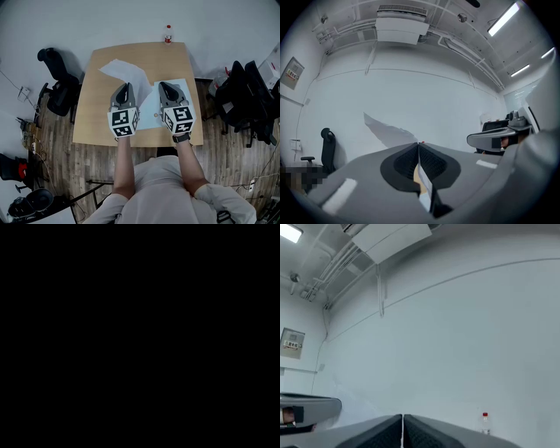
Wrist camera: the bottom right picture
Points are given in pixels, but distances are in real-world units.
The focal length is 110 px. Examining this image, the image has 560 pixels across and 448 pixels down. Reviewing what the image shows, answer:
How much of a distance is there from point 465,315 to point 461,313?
1.52 inches

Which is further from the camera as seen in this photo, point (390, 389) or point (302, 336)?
point (302, 336)

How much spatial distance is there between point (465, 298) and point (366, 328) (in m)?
1.20

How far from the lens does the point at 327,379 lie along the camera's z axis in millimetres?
1524

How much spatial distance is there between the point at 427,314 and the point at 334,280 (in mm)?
2110

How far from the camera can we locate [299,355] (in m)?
1.46

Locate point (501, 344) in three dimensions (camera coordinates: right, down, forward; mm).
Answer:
(573, 43, 737)

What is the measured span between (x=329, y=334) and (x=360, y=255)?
166.1 cm

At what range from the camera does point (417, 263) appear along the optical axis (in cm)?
148.4

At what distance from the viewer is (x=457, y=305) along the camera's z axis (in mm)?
991

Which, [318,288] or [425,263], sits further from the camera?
[318,288]

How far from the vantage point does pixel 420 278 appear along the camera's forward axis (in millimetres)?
1339

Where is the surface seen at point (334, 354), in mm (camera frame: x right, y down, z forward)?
(-1455, 275, 1633)

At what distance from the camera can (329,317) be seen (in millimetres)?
2253

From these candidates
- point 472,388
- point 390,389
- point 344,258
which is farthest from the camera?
point 344,258

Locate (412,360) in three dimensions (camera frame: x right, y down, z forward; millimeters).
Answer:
(-64, 215, 982)

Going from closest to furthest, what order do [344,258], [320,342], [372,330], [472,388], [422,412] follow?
1. [472,388]
2. [422,412]
3. [372,330]
4. [344,258]
5. [320,342]

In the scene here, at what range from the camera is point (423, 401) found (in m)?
0.81

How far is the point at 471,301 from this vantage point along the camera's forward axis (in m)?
0.95

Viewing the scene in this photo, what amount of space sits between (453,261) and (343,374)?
2.00 metres

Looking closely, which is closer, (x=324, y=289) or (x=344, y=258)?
(x=344, y=258)

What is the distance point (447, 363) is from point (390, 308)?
0.93 metres

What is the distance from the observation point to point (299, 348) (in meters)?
1.50
